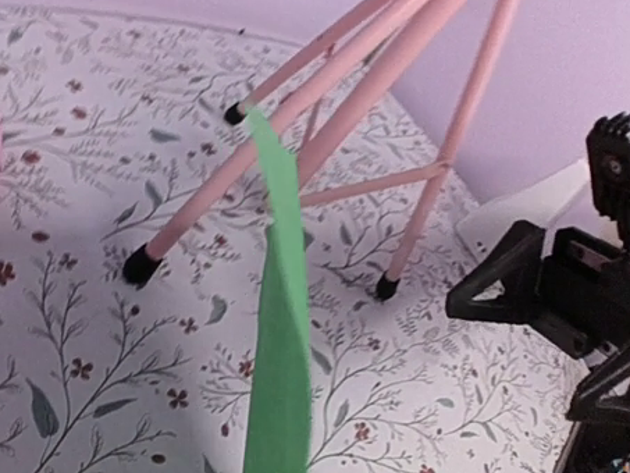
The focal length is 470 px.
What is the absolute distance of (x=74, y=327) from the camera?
25.9 cm

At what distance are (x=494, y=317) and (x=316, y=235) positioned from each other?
0.213 meters

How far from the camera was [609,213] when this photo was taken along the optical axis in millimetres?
216

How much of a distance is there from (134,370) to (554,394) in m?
0.535

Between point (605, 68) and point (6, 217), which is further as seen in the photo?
point (605, 68)

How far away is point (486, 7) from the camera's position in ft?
2.463

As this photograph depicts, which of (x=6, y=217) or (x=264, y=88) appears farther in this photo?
(x=264, y=88)

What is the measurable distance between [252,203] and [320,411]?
0.195m

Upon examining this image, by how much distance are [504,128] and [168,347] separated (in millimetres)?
691

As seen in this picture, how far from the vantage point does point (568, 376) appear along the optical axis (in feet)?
2.013

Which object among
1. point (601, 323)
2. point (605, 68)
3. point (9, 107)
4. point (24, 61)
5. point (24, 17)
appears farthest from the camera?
point (605, 68)

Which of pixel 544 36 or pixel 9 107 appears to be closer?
pixel 9 107

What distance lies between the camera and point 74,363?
245 millimetres

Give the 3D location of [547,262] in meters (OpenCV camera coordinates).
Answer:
(0.148, 0.015, 0.277)

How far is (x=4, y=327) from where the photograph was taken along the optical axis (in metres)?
0.230

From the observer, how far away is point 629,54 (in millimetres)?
610

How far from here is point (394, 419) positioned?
0.368 meters

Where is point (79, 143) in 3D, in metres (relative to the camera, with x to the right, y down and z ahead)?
(-0.190, -0.077, 0.349)

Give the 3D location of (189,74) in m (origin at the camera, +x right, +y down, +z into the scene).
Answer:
(-0.139, -0.184, 0.502)

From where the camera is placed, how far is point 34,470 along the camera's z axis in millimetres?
194

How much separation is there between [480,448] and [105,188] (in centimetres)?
40.6

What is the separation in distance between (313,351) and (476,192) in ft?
1.870

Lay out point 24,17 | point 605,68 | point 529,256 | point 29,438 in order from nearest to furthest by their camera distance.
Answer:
point 29,438
point 529,256
point 24,17
point 605,68
